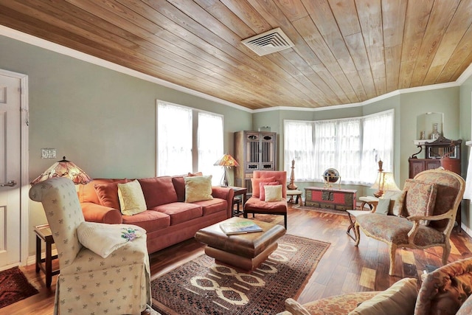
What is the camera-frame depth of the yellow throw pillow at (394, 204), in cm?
293.8
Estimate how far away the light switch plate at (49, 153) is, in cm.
274.8
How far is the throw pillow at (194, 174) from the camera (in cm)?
427.0
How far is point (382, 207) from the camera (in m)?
3.034
